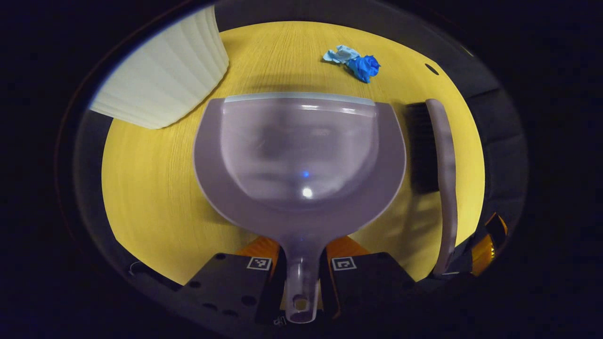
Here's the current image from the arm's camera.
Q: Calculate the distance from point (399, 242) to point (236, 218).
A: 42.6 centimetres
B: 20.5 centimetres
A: B
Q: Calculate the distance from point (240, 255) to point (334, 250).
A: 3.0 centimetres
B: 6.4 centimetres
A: B
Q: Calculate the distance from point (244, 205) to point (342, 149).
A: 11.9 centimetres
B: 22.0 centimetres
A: A
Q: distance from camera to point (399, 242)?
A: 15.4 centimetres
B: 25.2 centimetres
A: A
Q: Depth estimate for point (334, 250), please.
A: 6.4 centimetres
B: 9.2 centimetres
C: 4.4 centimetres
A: B
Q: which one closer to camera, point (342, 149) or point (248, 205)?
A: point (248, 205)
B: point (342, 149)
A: A
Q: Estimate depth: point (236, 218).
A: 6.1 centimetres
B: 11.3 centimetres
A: B
